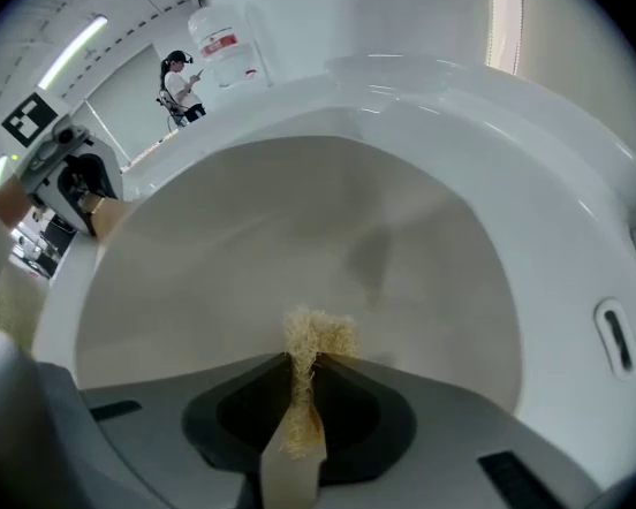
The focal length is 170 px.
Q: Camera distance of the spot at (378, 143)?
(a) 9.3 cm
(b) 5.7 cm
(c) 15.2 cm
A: (c)
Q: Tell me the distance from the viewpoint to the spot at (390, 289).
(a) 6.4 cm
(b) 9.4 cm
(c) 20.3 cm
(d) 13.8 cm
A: (d)
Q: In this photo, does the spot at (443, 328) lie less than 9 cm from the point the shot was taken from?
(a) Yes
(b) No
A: (b)
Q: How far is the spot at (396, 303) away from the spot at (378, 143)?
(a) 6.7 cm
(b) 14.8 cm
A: (b)
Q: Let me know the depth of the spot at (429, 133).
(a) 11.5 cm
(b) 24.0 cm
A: (a)
